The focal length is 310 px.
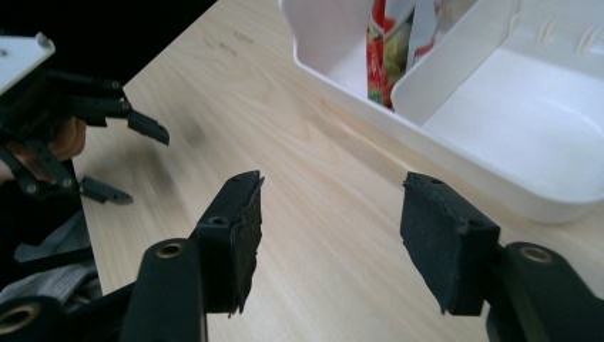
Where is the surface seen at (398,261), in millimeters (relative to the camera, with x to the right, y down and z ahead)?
(62, 58, 198)

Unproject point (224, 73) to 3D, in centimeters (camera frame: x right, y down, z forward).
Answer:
(-9.6, -12.1, 38.3)

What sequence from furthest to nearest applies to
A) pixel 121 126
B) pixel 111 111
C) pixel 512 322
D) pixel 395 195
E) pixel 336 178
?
1. pixel 121 126
2. pixel 111 111
3. pixel 336 178
4. pixel 395 195
5. pixel 512 322

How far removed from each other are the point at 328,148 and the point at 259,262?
107mm

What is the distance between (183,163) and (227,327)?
180mm

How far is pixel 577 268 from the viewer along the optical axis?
0.161 metres

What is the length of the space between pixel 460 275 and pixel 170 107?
0.399 meters

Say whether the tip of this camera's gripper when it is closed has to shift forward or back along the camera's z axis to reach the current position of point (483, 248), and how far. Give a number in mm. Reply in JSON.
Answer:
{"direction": "back", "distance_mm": 44}

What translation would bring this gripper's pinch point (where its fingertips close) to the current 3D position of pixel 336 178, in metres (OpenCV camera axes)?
(0.019, 0.000, 0.133)

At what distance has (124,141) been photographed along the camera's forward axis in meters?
0.404

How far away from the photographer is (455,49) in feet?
0.669

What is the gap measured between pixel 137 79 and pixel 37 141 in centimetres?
26.1

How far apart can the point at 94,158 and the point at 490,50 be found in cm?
46.8

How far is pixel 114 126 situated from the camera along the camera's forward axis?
436 millimetres

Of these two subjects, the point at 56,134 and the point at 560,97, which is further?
the point at 56,134

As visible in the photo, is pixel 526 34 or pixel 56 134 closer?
pixel 526 34

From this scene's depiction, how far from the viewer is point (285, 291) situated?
21.8 centimetres

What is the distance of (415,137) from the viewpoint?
0.626 feet

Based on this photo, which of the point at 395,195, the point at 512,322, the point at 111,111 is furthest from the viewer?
the point at 111,111

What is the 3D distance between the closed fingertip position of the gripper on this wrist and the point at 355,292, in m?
0.116

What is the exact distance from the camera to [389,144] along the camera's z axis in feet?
0.789

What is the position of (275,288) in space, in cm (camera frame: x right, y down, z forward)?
(-1.9, 8.5, 22.2)

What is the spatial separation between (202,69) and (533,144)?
37.0 centimetres

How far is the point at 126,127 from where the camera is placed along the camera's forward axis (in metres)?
0.421

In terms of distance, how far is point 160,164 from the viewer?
13.72 inches

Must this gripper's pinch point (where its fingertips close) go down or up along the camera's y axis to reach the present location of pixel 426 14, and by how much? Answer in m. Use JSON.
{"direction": "up", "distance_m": 0.089}
